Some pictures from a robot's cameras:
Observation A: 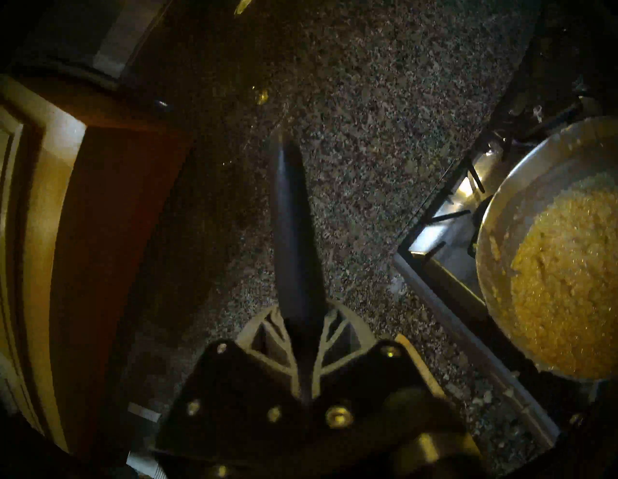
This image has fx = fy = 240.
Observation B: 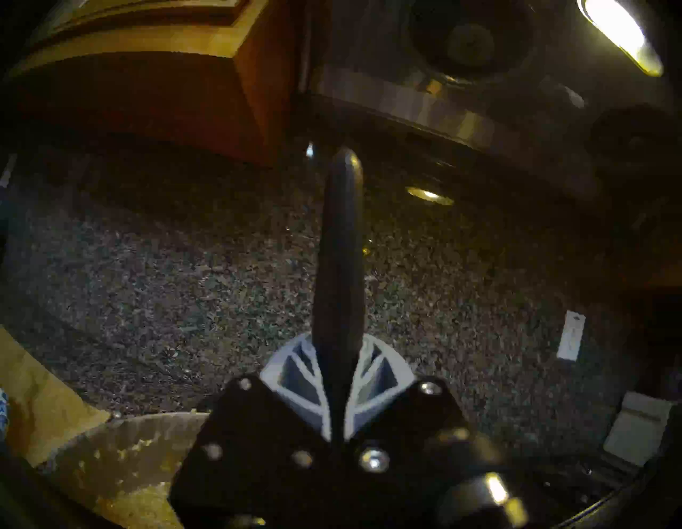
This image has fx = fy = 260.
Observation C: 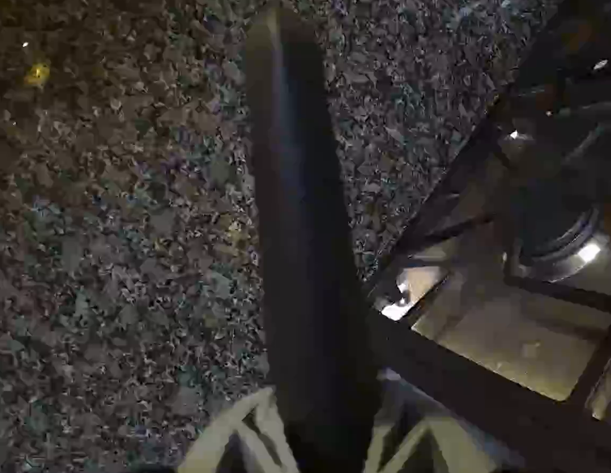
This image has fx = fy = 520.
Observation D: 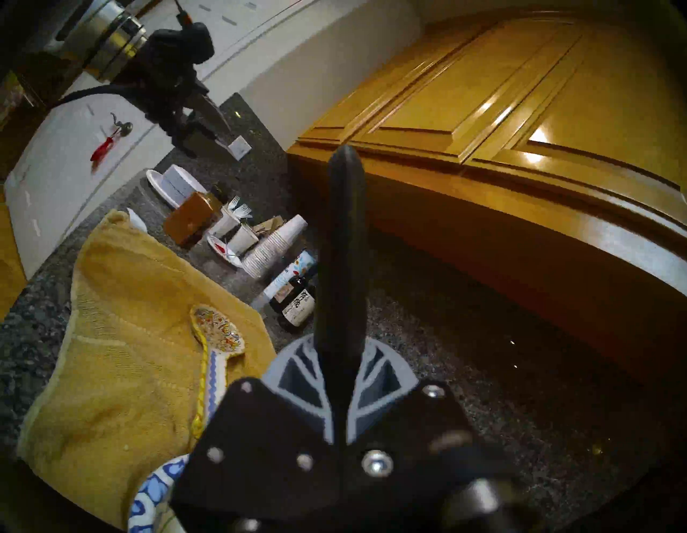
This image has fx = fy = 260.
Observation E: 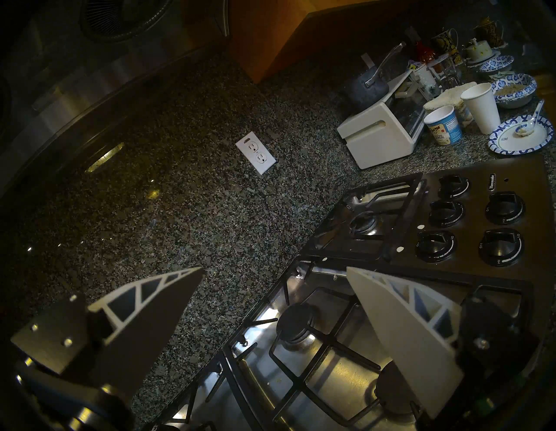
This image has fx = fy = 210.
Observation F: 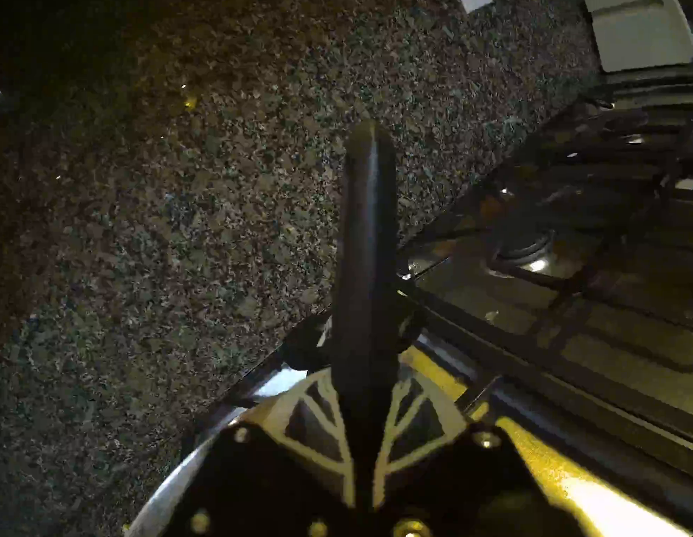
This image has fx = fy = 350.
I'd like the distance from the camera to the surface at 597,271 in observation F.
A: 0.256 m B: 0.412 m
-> A
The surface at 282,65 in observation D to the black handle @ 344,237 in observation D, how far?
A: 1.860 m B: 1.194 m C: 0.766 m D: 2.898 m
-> B
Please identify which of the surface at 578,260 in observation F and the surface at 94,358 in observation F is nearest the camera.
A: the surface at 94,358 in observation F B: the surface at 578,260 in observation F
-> B
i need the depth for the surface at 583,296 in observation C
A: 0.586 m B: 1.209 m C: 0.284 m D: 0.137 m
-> C
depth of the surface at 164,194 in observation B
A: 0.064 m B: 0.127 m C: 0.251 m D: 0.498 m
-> D
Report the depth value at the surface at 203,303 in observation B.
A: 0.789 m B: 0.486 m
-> B
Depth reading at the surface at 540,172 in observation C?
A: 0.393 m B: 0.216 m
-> A
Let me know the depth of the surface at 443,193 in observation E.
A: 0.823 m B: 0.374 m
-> B
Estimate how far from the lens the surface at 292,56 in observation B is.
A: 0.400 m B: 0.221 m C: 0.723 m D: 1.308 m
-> A
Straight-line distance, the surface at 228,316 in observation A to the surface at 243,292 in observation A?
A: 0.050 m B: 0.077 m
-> B
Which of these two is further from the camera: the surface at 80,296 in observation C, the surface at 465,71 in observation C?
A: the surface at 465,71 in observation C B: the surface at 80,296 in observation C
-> A
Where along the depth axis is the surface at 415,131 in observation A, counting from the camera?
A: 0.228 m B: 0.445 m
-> B
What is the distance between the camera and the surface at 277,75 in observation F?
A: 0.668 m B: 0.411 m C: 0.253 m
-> B
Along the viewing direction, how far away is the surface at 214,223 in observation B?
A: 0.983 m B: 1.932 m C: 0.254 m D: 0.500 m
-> D
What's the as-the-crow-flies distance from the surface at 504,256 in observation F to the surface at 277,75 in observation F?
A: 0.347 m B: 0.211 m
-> A
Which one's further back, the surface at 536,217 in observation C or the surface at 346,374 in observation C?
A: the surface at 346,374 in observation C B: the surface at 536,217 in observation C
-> B
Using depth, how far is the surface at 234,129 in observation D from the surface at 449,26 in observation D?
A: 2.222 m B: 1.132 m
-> B
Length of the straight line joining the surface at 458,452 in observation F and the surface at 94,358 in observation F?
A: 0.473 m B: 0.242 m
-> A
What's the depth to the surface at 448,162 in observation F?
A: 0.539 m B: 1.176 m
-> A
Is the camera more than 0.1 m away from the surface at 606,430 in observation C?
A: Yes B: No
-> A
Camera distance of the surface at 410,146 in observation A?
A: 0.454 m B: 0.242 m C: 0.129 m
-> A
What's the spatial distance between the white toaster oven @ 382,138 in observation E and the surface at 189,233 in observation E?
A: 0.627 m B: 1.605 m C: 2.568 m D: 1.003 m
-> A
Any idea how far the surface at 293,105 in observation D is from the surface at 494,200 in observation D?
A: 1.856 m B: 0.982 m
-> B
